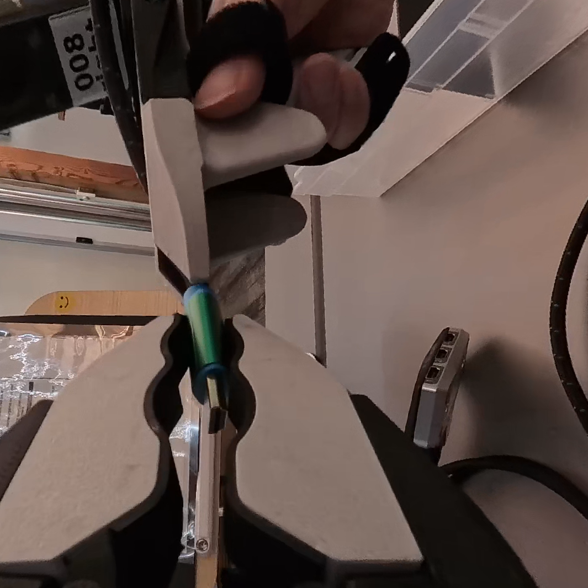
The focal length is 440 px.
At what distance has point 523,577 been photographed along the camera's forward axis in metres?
0.065

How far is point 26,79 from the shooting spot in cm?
19.5

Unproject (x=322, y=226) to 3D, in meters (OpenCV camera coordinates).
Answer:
(0.026, -0.077, 0.569)

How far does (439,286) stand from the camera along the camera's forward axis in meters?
0.379

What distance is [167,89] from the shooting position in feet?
0.452

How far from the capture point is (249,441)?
8.1 centimetres

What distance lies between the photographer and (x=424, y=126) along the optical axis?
0.371 meters

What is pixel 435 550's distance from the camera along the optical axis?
6.6 cm

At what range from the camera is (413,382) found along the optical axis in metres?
0.387

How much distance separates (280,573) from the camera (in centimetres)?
6.5
